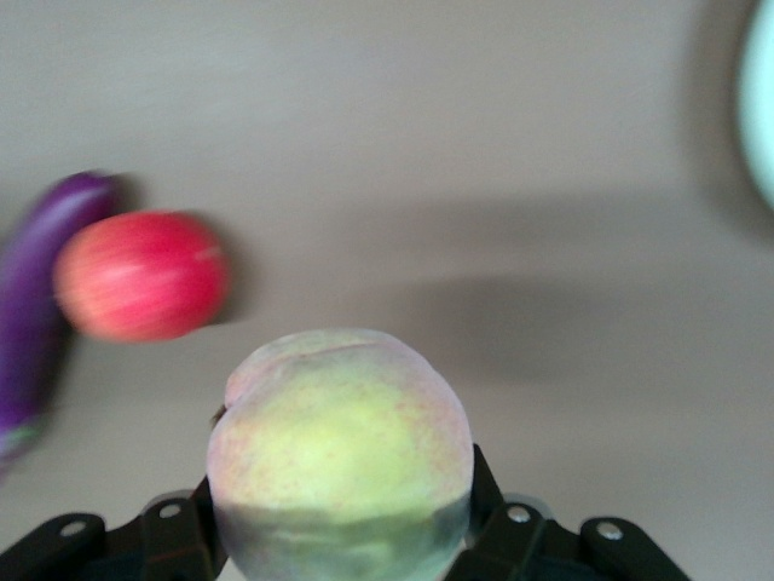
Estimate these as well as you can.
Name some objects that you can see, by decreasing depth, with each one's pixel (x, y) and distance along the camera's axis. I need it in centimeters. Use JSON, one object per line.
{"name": "purple eggplant", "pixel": [34, 332], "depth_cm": 28.8}
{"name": "red apple", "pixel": [146, 275], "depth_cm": 24.6}

